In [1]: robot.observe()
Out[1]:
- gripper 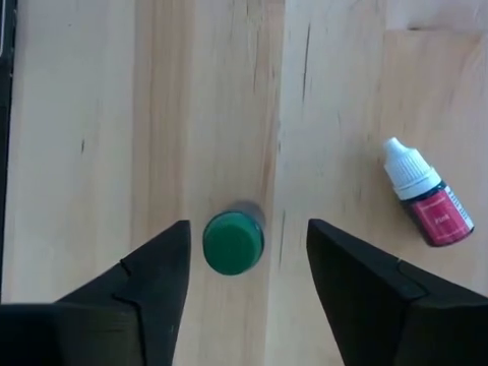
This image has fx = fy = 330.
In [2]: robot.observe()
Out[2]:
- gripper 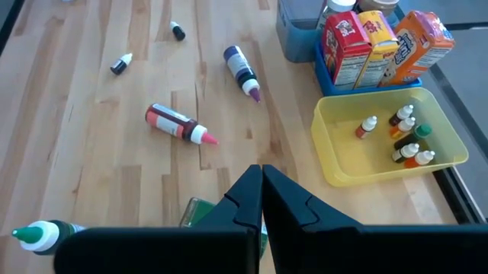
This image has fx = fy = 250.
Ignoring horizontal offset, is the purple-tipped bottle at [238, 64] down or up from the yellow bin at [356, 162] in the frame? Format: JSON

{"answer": "up"}

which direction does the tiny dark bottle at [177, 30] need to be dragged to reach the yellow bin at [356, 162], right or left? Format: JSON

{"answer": "right"}

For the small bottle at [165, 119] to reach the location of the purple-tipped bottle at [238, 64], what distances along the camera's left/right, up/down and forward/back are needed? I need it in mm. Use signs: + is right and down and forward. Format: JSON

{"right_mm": 110, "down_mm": -100, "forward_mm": 58}

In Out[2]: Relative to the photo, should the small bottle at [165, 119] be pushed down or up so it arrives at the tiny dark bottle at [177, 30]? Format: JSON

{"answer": "up"}

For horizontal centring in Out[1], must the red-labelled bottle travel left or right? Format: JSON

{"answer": "left"}

